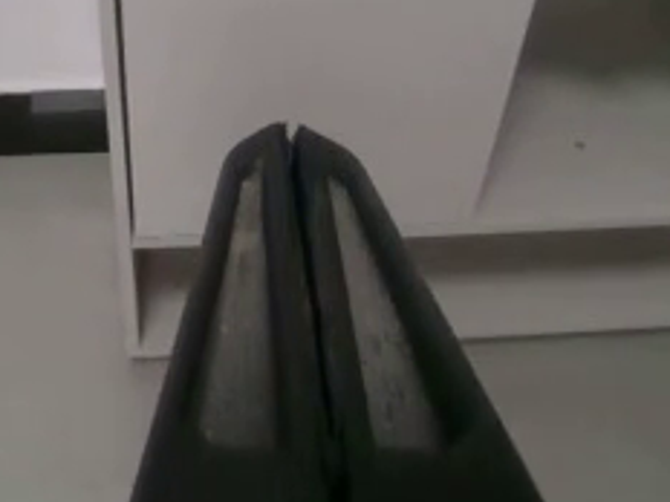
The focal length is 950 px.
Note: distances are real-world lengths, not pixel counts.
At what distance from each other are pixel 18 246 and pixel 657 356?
552mm

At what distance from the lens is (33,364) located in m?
0.743

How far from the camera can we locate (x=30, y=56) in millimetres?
817

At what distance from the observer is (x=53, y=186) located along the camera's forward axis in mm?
862

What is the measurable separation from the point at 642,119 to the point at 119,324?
46.0 centimetres

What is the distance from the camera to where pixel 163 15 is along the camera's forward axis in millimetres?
502

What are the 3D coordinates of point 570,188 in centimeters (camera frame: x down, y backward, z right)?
(-4.8, -74.3, 17.5)

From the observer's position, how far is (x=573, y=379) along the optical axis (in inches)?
31.56

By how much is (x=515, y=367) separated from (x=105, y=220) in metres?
0.376

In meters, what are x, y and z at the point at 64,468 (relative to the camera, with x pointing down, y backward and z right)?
(0.162, -0.693, -0.201)

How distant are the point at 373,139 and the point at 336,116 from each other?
0.112ft

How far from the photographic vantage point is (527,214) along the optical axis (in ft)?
2.351

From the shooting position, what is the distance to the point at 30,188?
856 mm

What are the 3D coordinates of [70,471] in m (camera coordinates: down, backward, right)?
(0.163, -0.692, -0.197)

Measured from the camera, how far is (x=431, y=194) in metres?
0.659

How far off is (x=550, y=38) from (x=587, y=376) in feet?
0.975

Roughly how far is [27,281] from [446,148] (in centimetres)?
38.7

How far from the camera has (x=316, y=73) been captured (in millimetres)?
557
